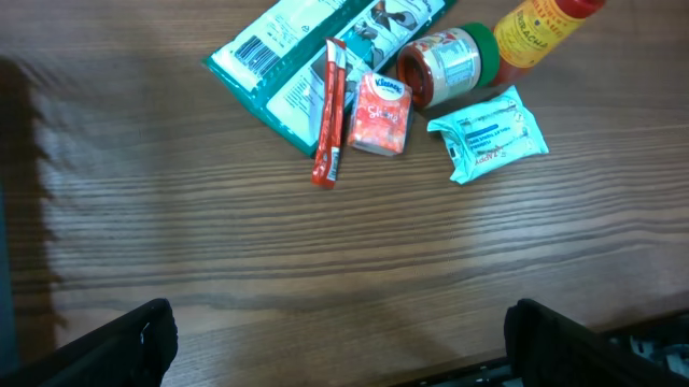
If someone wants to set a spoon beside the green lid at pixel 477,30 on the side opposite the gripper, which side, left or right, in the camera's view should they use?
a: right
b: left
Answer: a
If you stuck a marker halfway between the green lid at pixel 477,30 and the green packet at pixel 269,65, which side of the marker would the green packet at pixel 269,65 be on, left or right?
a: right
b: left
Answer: b
